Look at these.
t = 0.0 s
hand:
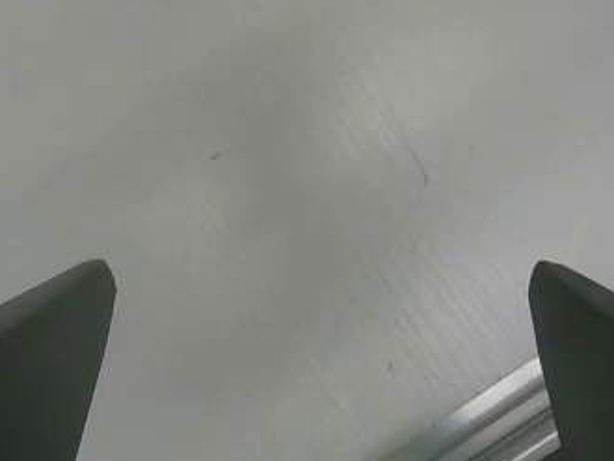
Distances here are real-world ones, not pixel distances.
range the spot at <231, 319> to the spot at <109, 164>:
10 centimetres
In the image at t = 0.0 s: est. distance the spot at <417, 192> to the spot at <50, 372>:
27 centimetres
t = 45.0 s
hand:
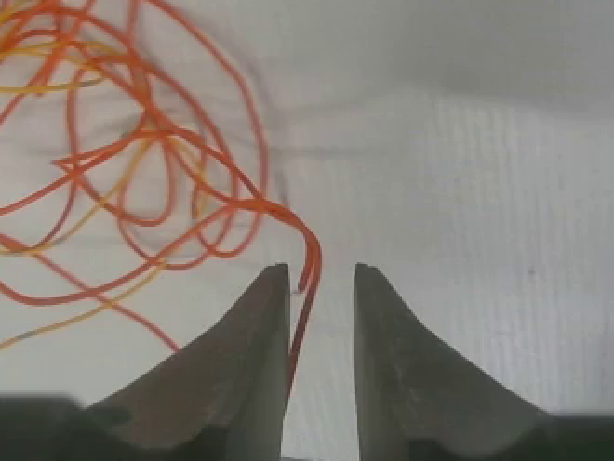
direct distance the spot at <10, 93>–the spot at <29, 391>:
14 centimetres
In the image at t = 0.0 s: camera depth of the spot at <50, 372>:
12 centimetres
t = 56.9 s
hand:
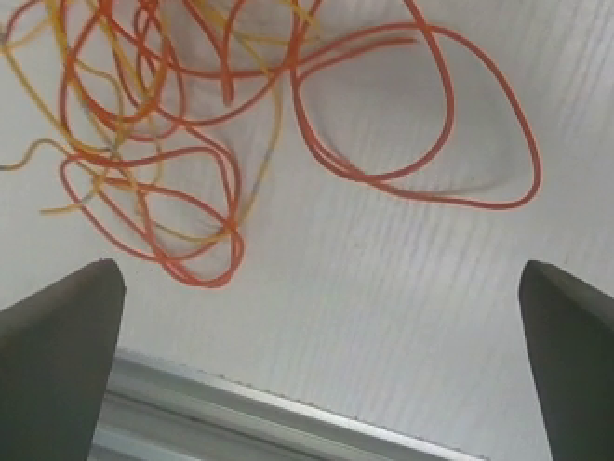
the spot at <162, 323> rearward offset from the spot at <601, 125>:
5 centimetres
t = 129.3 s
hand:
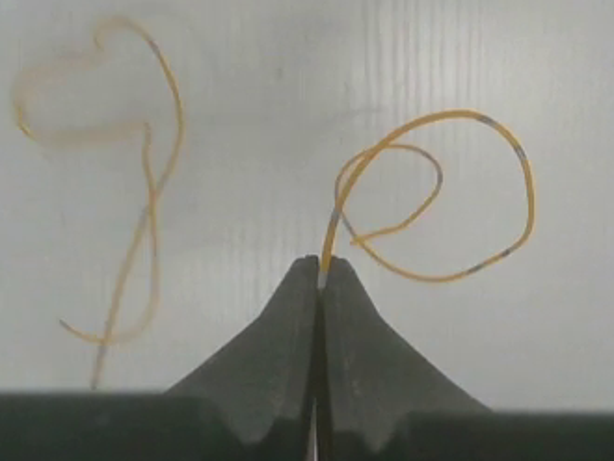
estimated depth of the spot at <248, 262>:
31 centimetres
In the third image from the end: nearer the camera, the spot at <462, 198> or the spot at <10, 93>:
the spot at <462, 198>
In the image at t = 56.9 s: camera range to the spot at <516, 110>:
24 centimetres
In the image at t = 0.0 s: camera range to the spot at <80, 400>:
13 centimetres
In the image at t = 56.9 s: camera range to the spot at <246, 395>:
30 centimetres
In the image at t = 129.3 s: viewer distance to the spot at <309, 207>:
31 centimetres
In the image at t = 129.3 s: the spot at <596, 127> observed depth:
30 centimetres
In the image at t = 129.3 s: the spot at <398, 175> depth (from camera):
30 centimetres
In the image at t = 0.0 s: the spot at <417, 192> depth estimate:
37 centimetres
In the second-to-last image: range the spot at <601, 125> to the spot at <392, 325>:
10 centimetres
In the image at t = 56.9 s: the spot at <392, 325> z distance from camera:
28 centimetres
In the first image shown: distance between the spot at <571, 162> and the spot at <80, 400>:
30 centimetres
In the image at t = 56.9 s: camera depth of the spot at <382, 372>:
28 centimetres
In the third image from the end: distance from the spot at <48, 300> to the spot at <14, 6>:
12 centimetres
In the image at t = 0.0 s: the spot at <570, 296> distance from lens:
13 centimetres
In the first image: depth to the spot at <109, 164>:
37 centimetres
